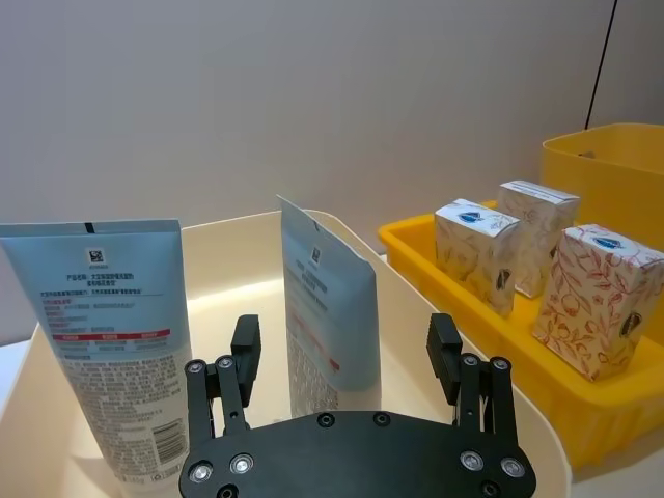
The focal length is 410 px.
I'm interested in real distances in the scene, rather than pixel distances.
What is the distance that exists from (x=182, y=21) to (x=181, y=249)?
238mm

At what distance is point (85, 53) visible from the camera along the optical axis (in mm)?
309

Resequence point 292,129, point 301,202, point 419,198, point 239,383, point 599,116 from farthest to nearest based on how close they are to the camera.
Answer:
point 599,116 > point 419,198 > point 301,202 > point 292,129 > point 239,383

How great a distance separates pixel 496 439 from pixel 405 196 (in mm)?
380

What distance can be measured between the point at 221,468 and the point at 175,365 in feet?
0.326

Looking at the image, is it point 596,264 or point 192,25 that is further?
point 192,25

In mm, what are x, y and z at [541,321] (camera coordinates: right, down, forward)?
(173, 58, 335)

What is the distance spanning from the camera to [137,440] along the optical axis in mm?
203

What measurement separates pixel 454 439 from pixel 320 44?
35.0cm

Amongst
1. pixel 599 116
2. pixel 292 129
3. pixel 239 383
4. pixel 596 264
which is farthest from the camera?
pixel 599 116

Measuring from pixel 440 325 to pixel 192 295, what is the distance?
1.005 feet

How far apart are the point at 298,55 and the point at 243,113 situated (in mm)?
72

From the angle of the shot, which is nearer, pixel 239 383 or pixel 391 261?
pixel 239 383

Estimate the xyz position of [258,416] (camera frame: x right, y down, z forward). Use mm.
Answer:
(-52, 119, 294)

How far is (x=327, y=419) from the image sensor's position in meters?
0.126

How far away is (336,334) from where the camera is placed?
169 millimetres

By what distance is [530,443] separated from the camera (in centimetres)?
19.2

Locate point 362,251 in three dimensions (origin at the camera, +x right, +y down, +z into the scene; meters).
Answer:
(0.027, 0.001, 0.355)

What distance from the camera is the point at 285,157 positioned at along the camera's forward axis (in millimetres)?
402

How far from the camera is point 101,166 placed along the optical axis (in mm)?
347

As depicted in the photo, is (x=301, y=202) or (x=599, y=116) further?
(x=599, y=116)

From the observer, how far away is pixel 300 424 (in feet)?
0.401

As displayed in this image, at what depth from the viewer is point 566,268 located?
0.304 m
